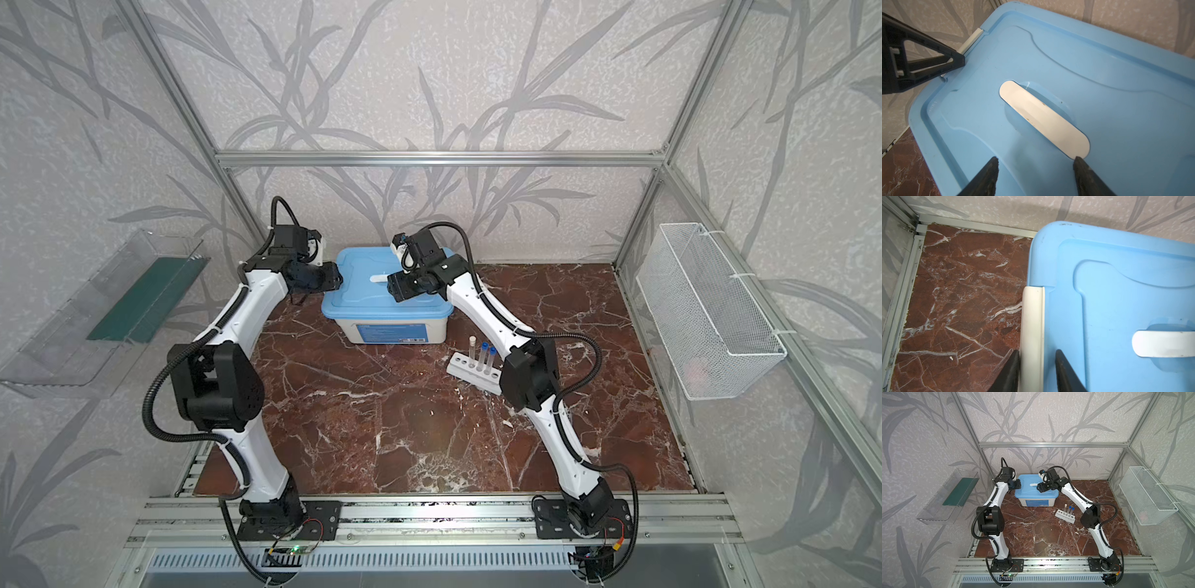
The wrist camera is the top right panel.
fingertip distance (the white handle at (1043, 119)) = 3.6 centimetres
